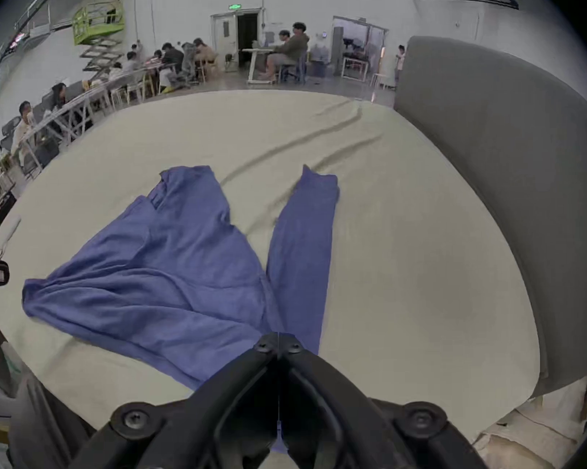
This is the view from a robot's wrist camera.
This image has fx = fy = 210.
[request] So how far away from us is the surface at <187, 266> in this picture, in inches?
[reply] 9.7 inches.
[request] Determine the distance from the surface at <353, 358> to the surface at <353, 80>. [inches]
[reply] 271.6 inches.
[request] Does the surface at <186, 341> appear deeper in the image than the surface at <353, 358>?
[reply] No.
[request] Depth reading at the surface at <158, 117>, in inches?
[reply] 26.7 inches.
[request] Estimate how far from the lens the surface at <228, 87> is. [inches]
[reply] 122.3 inches.
[request] Distance of the surface at <353, 80> from the lens, in inches?
[reply] 193.3 inches.
[request] What distance is the surface at <395, 342> from the camera at, in inches?
[reply] 8.7 inches.
[request] how far is it the surface at <395, 342> to the surface at <158, 117>
[inches]
[reply] 42.3 inches.
